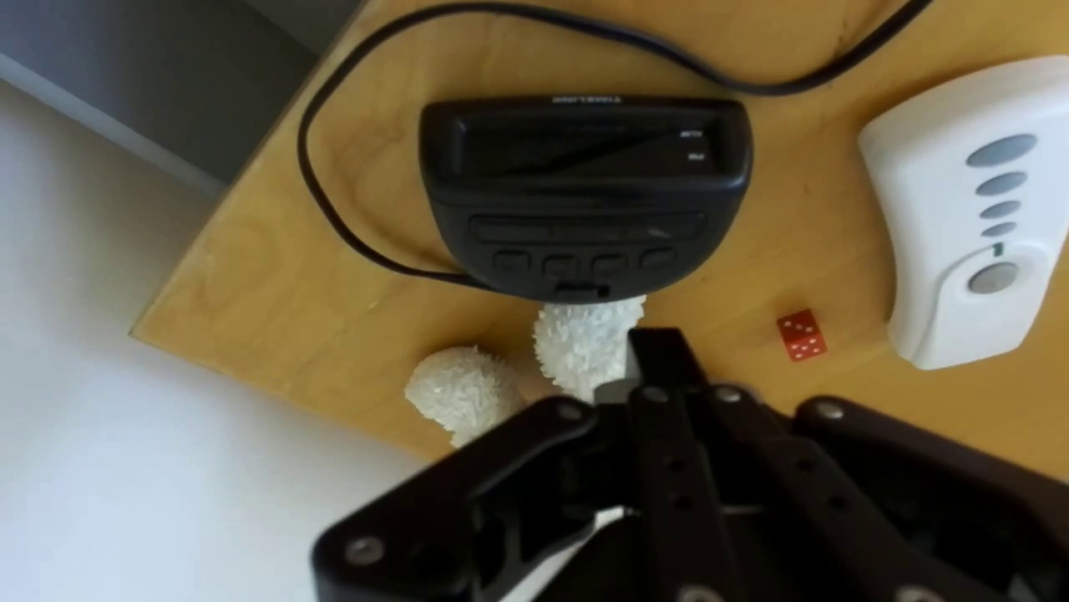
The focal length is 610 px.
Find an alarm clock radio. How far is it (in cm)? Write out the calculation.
Location: (586, 198)
Endpoints: (428, 199), (742, 199)
Size in the image = 742 - 428 = 314 px
True size ≈ 9.1 cm
Distance = focal length × true size / size in the image = 610 × 9.1 / 314 = 17.7 cm
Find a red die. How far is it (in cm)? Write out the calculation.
Location: (802, 337)
Endpoints: (793, 313), (810, 358)
Size in the image = √((810 - 793)² + (358 - 313)²) = 48 px
True size ≈ 2.2 cm
Distance = focal length × true size / size in the image = 610 × 2.2 / 48 = 28.0 cm
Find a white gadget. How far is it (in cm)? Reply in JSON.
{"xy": [944, 216], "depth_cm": 19.3}
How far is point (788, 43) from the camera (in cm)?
18.5
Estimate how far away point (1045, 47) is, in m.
0.187
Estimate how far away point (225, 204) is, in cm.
22.5
